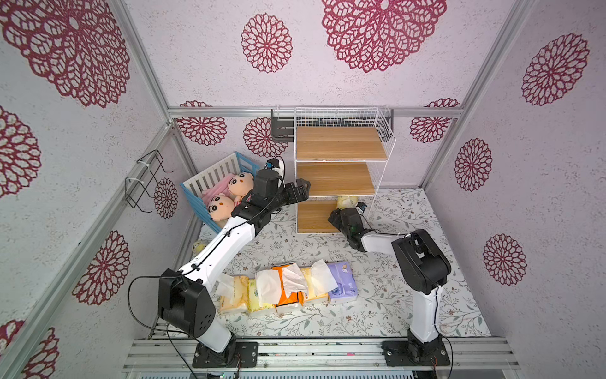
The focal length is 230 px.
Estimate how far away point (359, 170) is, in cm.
95.6
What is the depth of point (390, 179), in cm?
126.2
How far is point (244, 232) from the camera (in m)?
0.537
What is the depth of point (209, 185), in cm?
107.3
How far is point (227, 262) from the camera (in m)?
0.514
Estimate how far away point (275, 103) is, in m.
0.941
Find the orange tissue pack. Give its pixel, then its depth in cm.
(294, 287), 79.9 cm
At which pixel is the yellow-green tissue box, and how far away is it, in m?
(263, 290), 0.822 m
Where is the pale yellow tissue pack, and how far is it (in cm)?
(319, 281), 85.3 cm
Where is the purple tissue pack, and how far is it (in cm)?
(347, 288), 85.0 cm
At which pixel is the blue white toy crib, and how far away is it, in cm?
(195, 186), 100.5 cm
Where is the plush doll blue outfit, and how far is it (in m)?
(244, 184), 1.023 m
